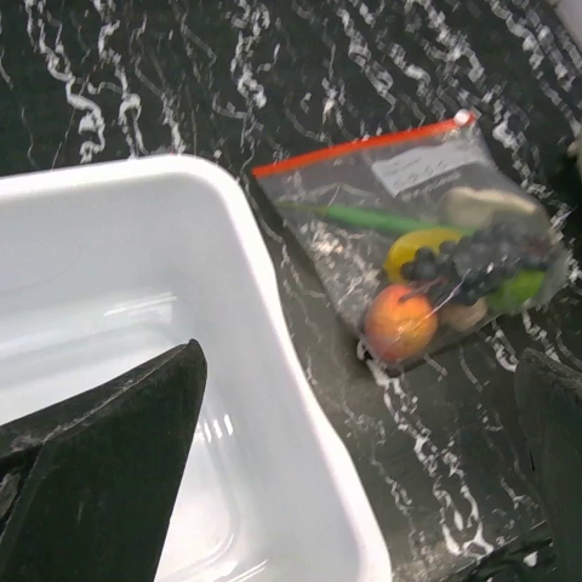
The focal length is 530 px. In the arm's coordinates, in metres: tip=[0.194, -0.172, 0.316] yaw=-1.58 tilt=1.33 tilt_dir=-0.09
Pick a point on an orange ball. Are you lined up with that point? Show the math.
Orange ball: at (400, 330)
Going straight down, the gripper lands at: (245, 477)
Offset right in the picture ~ 0.112 m
Offset up in the picture ~ 0.119 m
Picture right, in the arm's axes = (cos(yaw), sin(yaw)) = (cos(-1.58), sin(-1.58)) = (-0.009, -1.000)
Picture up, in the arm's axes = (-sin(yaw), cos(yaw)) = (1.000, -0.009)
Move = offset right * picture right + offset up * picture up = 0.112 * (-0.009, -1.000) + 0.119 * (1.000, -0.009) = (0.118, -0.113) m
New position = tip + move = (0.194, -0.172) + (0.118, -0.113) = (0.312, -0.285) m
Length of the move = sqrt(0.118**2 + (-0.113)**2) = 0.163 m
Lined up (within 0.02 m)? 0.163 >= 0.02, so no
